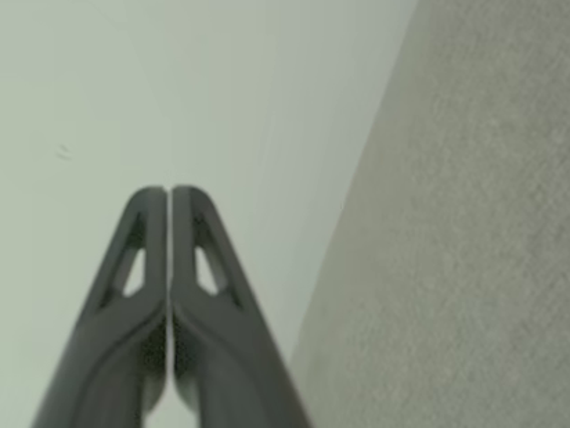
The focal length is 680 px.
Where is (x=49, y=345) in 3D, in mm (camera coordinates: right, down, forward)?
(-323, 181, 901)

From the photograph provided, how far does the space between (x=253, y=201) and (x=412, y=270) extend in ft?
1.376

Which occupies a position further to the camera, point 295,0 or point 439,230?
point 295,0

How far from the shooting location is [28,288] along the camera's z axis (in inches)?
32.98

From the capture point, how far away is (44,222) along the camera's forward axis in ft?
2.530

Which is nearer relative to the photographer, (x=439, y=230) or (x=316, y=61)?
(x=439, y=230)

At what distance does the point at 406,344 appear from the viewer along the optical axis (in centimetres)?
37.5

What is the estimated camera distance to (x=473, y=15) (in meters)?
0.337

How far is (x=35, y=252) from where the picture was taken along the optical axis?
801 millimetres

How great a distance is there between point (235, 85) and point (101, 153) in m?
0.167

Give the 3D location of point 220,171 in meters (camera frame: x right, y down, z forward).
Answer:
(-0.072, -0.049, 0.744)

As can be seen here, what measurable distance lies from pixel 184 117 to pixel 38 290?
32.6 cm

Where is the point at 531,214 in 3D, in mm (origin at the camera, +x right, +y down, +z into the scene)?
(90, -1, 272)

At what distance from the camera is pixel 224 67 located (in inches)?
26.16

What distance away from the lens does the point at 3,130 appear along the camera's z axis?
68.9 cm

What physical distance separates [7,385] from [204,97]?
1.849ft

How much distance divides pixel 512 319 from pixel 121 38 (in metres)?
0.479

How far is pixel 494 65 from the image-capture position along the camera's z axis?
1.021 ft

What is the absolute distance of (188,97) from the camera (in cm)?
68.3

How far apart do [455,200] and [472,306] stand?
0.052 meters
